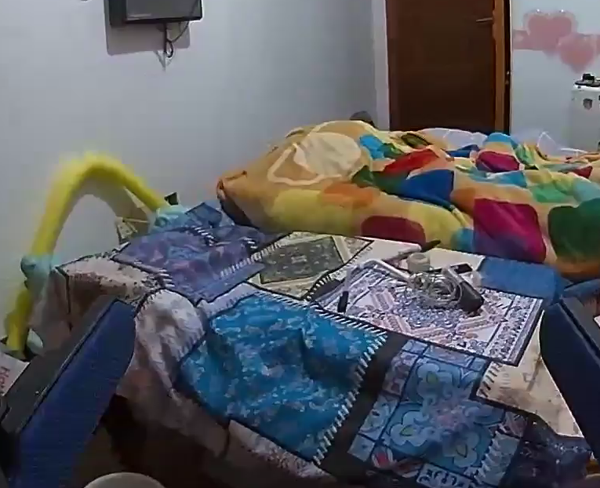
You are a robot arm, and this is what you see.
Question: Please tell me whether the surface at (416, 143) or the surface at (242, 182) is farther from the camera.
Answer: The surface at (416, 143).

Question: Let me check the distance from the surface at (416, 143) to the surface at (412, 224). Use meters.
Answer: 0.6 m.

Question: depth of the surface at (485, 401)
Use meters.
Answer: 0.5 m.

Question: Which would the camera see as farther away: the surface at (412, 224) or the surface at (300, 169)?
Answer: The surface at (300, 169).

